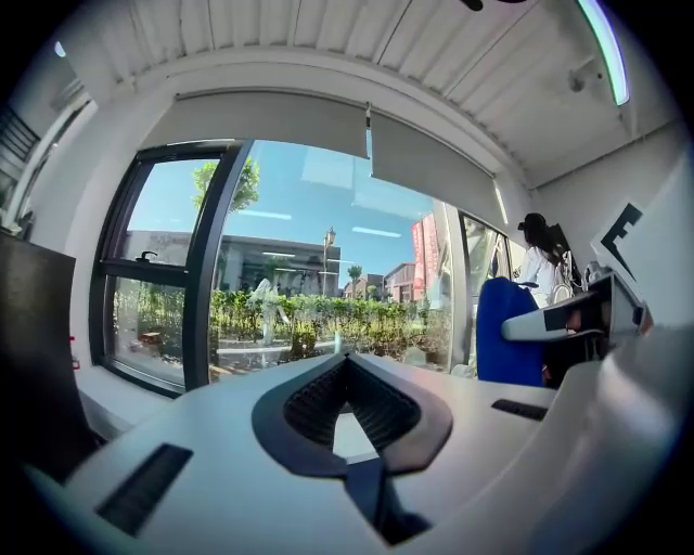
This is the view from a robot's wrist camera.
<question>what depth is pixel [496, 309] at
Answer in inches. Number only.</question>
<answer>5.8</answer>
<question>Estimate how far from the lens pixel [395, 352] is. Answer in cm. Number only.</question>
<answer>99.1</answer>
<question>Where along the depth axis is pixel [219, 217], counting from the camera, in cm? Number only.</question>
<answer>72.3</answer>
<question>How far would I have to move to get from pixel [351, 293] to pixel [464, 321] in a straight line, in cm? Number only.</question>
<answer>88.1</answer>
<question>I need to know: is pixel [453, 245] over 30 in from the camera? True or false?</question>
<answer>true</answer>
